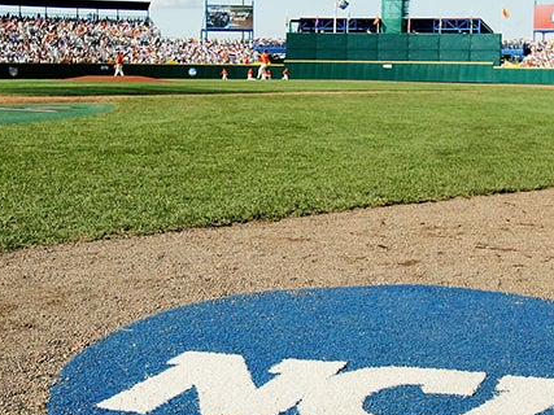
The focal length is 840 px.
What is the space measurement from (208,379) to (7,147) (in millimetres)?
7902

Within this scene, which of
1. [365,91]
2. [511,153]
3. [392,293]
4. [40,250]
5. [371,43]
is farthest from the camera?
[371,43]

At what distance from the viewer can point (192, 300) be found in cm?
433

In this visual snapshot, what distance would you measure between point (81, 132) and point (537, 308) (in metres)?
9.15

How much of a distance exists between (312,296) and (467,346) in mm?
1037

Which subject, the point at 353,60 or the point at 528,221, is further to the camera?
the point at 353,60

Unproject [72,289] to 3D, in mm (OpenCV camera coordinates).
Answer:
(-1098, 443, 4508)

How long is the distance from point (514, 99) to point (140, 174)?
1898cm

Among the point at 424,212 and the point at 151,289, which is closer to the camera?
the point at 151,289

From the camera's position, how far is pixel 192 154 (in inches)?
402

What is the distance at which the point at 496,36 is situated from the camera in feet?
182

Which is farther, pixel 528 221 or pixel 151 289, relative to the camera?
pixel 528 221

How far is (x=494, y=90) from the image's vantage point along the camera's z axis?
116ft

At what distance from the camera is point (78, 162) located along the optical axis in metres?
9.25

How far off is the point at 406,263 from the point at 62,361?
7.99 ft

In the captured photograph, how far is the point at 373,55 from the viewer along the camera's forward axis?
195ft

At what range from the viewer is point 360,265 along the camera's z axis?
5130 millimetres

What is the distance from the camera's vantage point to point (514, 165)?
984cm

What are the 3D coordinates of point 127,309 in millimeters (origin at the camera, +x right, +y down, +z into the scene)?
(-739, 506, 4167)

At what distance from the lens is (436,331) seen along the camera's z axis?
12.4ft

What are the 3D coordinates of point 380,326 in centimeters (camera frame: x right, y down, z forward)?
(48, 55, 387)

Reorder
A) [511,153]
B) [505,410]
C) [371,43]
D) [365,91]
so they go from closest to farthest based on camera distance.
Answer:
[505,410] < [511,153] < [365,91] < [371,43]

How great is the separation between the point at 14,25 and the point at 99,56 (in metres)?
6.56
